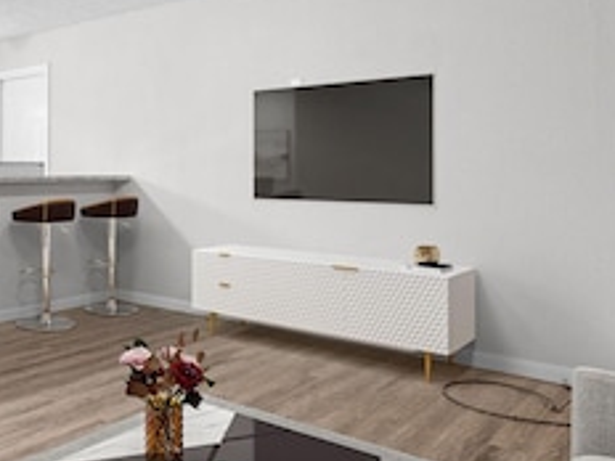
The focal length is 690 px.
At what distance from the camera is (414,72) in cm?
465

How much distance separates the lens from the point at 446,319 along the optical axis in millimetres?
4170

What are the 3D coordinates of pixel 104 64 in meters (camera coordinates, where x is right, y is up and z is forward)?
(-1.83, 1.50, 5.91)

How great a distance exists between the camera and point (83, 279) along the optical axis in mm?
5579

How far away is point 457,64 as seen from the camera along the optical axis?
4.52 meters

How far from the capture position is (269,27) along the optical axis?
16.7ft

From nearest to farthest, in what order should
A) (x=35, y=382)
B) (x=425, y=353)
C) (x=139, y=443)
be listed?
(x=139, y=443), (x=35, y=382), (x=425, y=353)

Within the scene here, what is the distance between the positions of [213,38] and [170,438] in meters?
3.93

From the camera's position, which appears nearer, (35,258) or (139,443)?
(139,443)

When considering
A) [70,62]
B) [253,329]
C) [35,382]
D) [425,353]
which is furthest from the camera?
[70,62]

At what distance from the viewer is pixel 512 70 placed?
4.38 m

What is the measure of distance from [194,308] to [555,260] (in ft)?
7.94

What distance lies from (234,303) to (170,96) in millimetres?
1864

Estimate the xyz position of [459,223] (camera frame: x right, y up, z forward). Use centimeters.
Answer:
(85, 6, 463)

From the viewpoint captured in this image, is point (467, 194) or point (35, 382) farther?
point (467, 194)

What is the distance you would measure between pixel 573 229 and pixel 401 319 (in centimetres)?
104

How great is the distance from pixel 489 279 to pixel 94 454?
3.00 metres

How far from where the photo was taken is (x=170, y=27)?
18.1 ft

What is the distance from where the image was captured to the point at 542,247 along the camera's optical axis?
4.44 metres

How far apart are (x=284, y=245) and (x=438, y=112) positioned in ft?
4.64

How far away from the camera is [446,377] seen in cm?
437

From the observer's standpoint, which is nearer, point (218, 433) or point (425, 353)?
point (218, 433)

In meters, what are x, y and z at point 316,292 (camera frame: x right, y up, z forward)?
(0.00, -0.38, 4.57)
